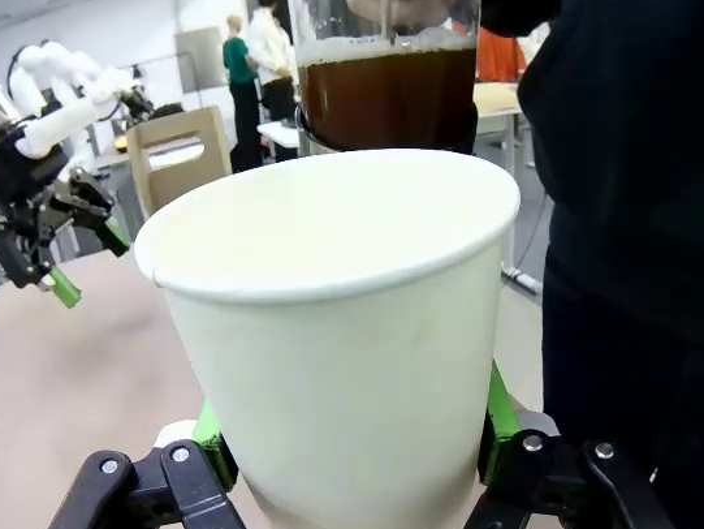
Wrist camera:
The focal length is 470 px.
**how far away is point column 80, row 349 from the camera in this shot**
Estimated at 0.484 meters.

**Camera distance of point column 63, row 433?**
About 0.356 meters from the camera.

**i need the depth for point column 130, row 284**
0.633 meters or so.

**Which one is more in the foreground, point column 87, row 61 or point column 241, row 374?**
Point column 241, row 374.

